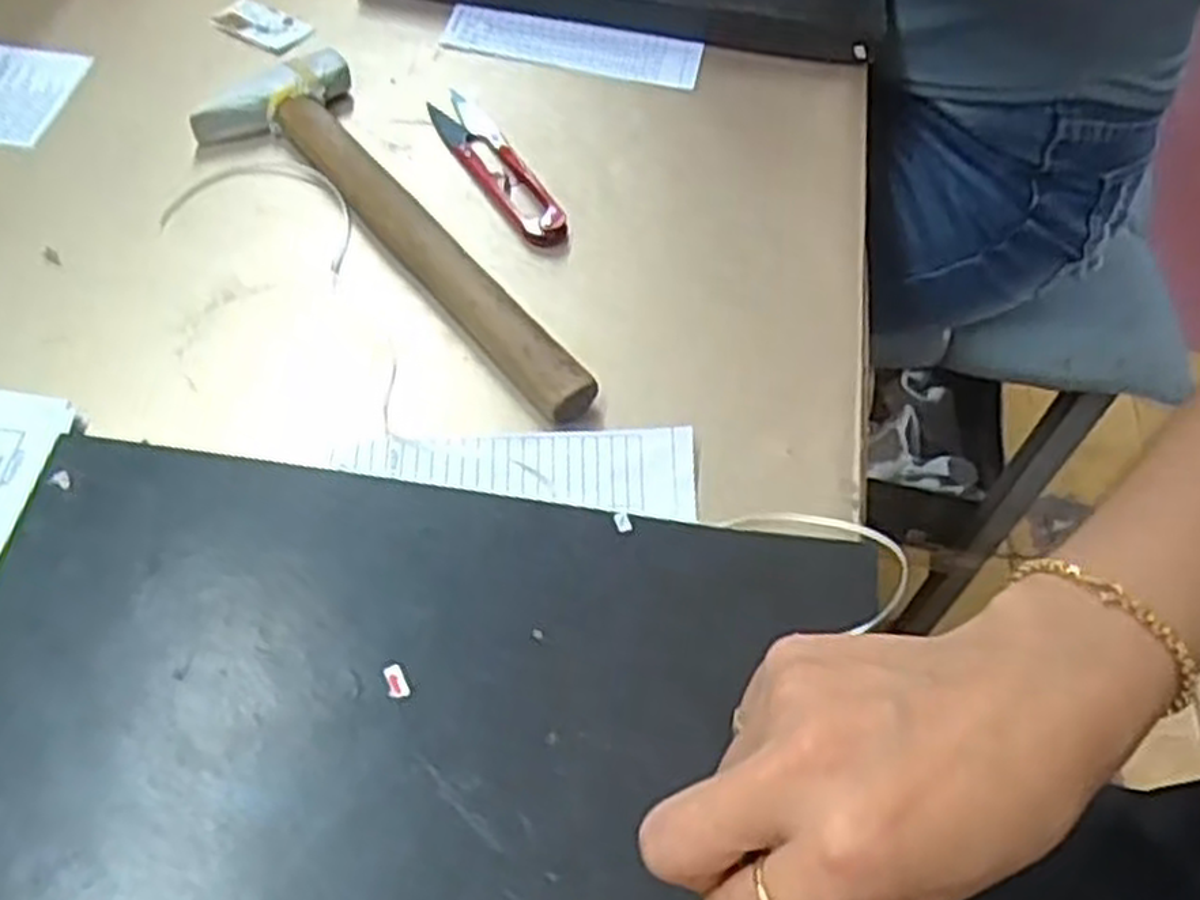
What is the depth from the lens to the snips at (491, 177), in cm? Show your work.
Opposite edges: (429, 102), (550, 249)
Real size across the line of sight ≈ 9.5 cm
Size in pixels = √((550 − 429)² + (249 − 102)²) = 190 px
Focal length ≈ 1020 px
Depth = focal length × real size ÷ size in pixels = 1020 × 9.5 ÷ 190 = 51.0 cm
